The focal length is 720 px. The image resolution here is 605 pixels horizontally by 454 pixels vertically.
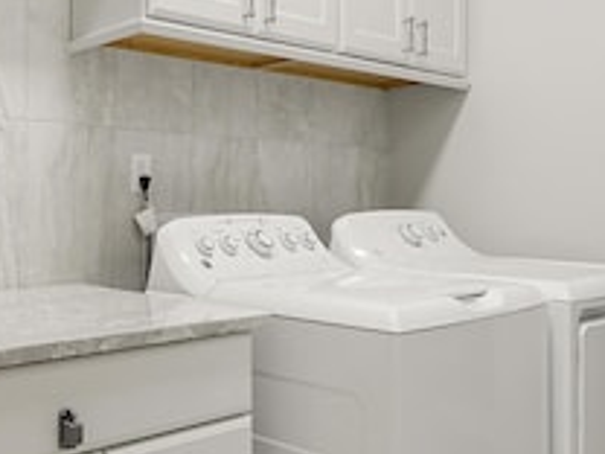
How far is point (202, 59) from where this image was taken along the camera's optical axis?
2.24 meters

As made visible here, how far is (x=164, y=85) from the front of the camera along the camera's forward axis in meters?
2.14

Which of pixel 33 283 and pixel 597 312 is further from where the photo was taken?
pixel 597 312

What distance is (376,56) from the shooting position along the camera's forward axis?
245cm

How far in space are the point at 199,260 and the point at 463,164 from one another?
141 cm

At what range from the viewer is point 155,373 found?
130 cm

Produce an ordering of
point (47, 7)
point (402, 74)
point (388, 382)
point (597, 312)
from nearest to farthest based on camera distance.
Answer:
point (388, 382)
point (47, 7)
point (597, 312)
point (402, 74)

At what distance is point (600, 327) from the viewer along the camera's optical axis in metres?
2.15

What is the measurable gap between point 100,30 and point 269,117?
84 centimetres

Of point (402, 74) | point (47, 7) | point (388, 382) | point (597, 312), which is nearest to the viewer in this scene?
point (388, 382)

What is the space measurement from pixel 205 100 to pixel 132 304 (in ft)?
3.06

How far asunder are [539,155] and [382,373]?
5.12 ft

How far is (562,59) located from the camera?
2.80m

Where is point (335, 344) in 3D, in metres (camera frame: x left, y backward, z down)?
(-0.05, -1.59, 0.24)

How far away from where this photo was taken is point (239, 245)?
6.55 ft

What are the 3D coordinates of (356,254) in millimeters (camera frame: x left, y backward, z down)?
(-128, -2406, 83)

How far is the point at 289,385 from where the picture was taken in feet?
5.40

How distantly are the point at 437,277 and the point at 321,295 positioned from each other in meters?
0.59

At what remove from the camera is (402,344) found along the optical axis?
59.9 inches

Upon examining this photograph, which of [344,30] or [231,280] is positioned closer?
[231,280]

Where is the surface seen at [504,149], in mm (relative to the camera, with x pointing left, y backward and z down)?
(-637, -2913, -274)

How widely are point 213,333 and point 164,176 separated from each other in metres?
0.84
